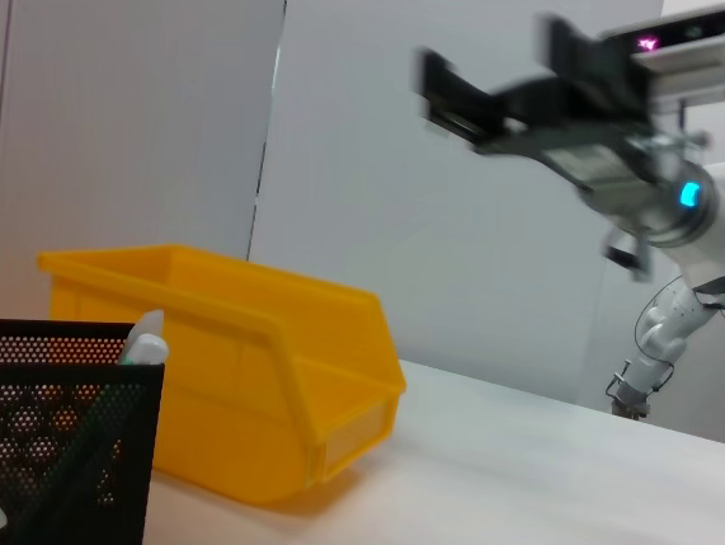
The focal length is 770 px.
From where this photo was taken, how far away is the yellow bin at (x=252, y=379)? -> ~45 centimeters
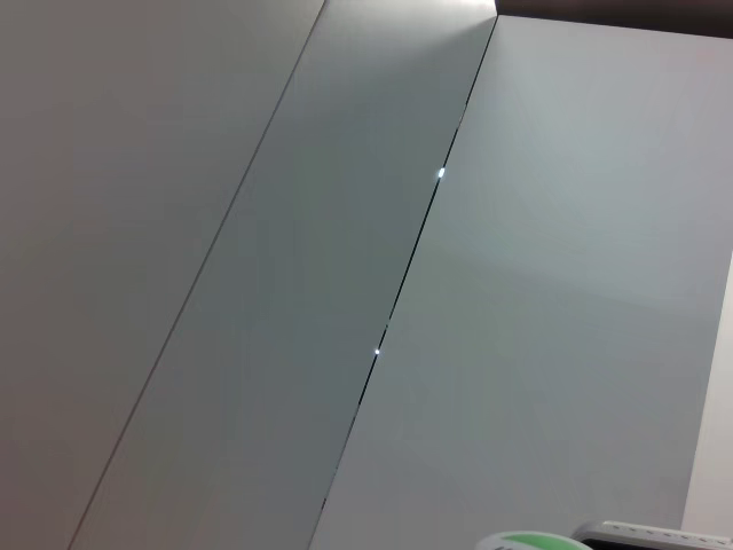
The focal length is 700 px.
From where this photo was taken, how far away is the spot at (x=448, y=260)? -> ~97 centimeters
